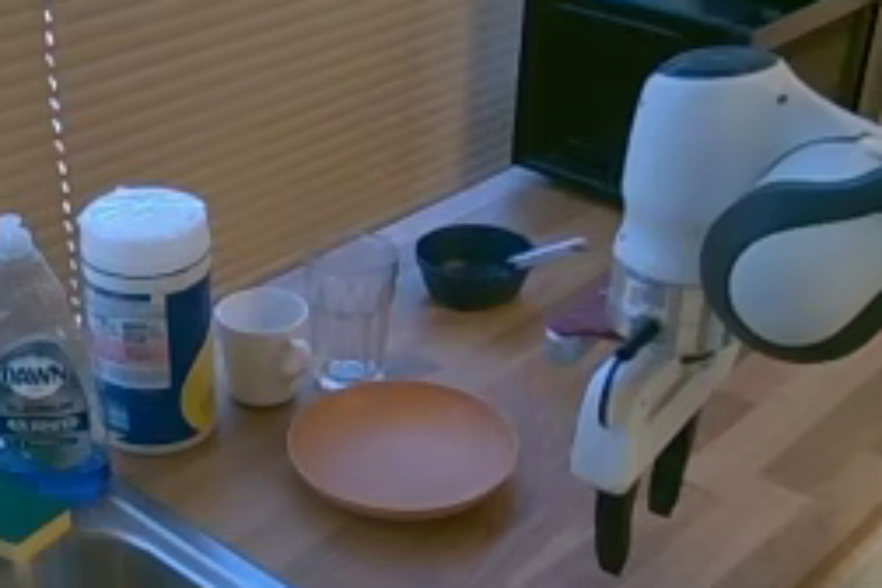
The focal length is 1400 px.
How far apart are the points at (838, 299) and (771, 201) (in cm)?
6.1
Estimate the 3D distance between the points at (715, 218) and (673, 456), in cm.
23.1
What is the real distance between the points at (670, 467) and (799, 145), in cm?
28.3
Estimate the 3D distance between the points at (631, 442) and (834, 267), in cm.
18.8
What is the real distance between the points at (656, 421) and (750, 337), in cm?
14.4
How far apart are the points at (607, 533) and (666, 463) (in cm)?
9.3
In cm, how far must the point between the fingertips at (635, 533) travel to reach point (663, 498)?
4.2
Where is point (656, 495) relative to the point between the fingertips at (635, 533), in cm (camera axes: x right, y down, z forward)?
2.2, -2.5, 2.5
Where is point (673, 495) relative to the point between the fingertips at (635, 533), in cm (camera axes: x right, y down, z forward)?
3.2, -2.6, 1.6
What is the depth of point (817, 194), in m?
0.715
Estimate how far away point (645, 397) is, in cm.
85.3
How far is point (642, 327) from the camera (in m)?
0.868
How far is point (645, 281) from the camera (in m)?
0.860
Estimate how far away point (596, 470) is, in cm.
86.8
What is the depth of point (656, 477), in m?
1.013
